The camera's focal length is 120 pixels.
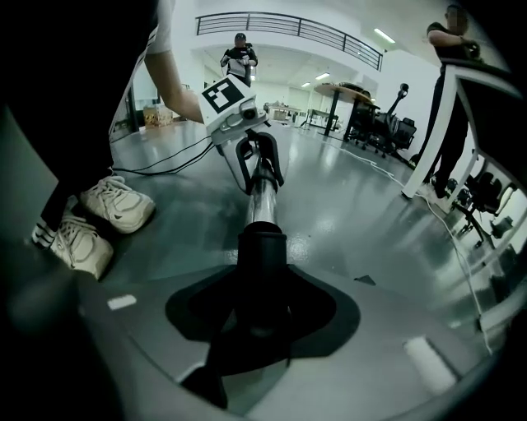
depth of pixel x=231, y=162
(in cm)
19.4
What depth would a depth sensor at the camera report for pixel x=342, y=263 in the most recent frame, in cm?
18.7
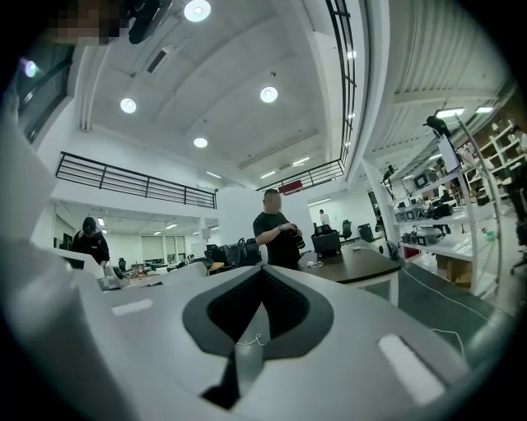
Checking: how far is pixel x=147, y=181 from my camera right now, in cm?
334.3
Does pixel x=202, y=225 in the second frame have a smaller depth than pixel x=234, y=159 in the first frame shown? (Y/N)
N
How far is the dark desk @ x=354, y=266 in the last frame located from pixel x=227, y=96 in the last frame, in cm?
557.1
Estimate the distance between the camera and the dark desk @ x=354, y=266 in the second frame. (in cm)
73.6
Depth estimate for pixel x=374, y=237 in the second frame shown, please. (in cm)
444.1
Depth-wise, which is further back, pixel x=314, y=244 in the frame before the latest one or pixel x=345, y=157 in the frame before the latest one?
pixel x=345, y=157 in the frame before the latest one
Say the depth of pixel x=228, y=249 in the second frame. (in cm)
406.6
